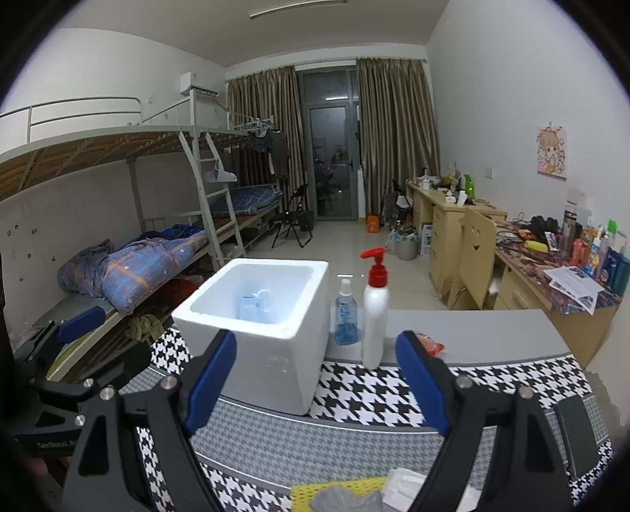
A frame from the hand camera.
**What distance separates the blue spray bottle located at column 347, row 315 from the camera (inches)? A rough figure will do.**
16 inches

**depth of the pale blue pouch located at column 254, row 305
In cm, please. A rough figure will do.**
40 centimetres

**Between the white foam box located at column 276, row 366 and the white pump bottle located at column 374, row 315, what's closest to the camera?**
The white foam box

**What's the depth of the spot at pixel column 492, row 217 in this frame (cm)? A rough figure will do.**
144 centimetres

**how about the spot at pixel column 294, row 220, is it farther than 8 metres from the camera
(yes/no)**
No

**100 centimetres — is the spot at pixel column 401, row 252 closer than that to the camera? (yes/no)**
No

